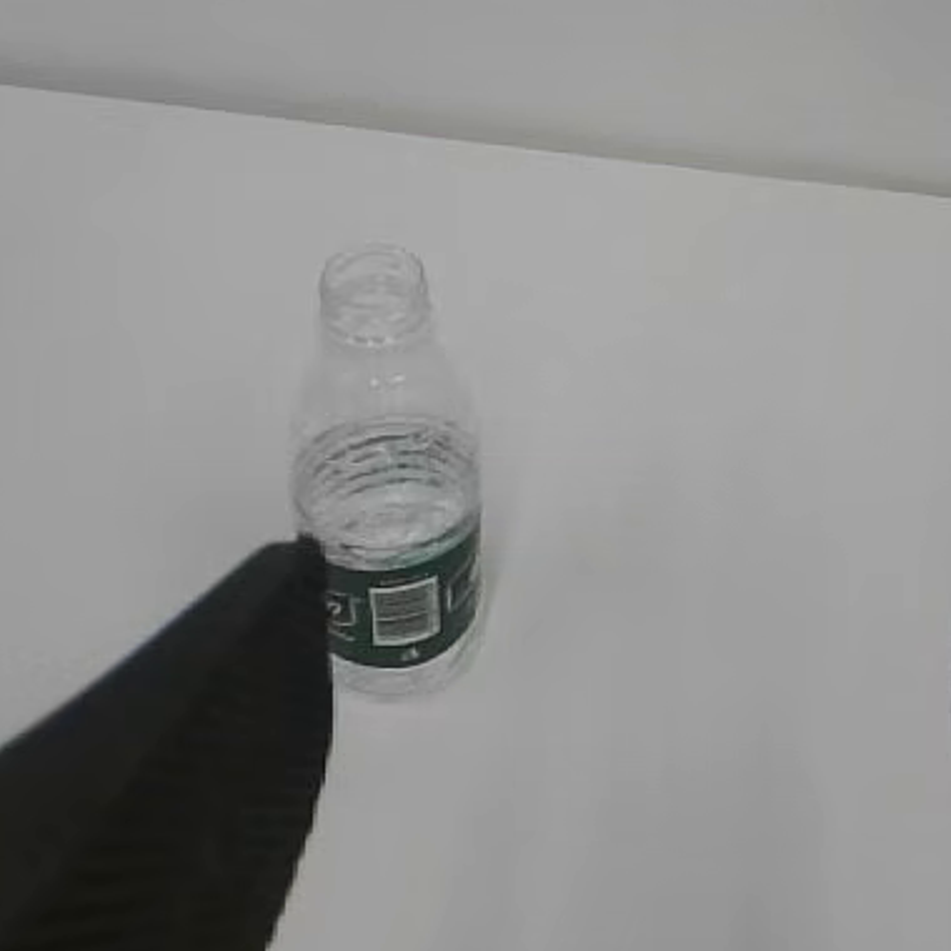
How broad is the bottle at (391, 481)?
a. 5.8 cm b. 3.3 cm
a
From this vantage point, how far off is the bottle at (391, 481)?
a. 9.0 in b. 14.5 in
b
